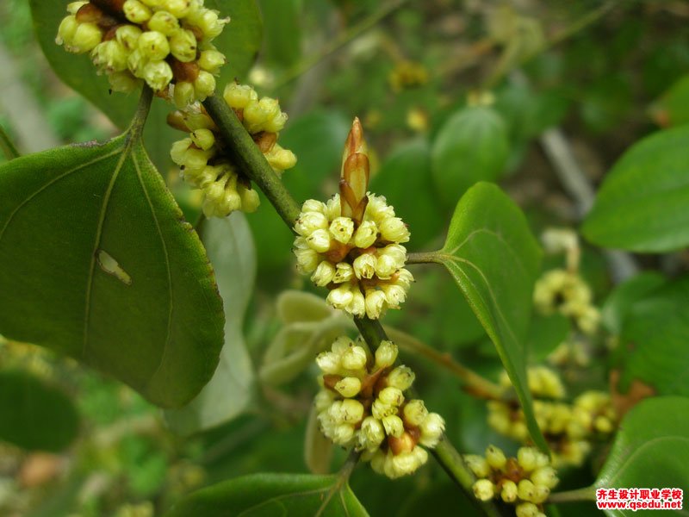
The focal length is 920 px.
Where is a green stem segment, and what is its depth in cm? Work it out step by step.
Pixel: (289, 216)
Edge pixels: (210, 99), (489, 513)
Size in pixels = √((489 - 210)² + (513 - 99)²) = 499 px
Actual size ≈ 7.2 cm
Depth = focal length · actual size / size in pixels = 920 · 7.2 / 499 = 13.3 cm
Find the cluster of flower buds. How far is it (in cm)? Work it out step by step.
Pixel: (354, 241)
Edge pixels: (354, 121), (369, 317)
Size in pixels = √((369 - 354)² + (317 - 121)²) = 197 px
Actual size ≈ 2.8 cm
Depth = focal length · actual size / size in pixels = 920 · 2.8 / 197 = 13.1 cm
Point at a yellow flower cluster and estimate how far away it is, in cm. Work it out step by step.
Pixel: (374, 407)
Edge pixels: (331, 349), (418, 466)
Size in pixels = √((418 - 331)² + (466 - 349)²) = 146 px
Actual size ≈ 2.2 cm
Depth = focal length · actual size / size in pixels = 920 · 2.2 / 146 = 13.9 cm
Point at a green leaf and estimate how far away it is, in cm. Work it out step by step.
Pixel: (496, 278)
Edge pixels: (475, 185), (540, 446)
Size in pixels = √((540 - 475)² + (446 - 185)²) = 269 px
Actual size ≈ 4.3 cm
Depth = focal length · actual size / size in pixels = 920 · 4.3 / 269 = 14.7 cm
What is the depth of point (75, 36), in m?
0.122
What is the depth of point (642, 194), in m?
0.193
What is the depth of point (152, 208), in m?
0.129
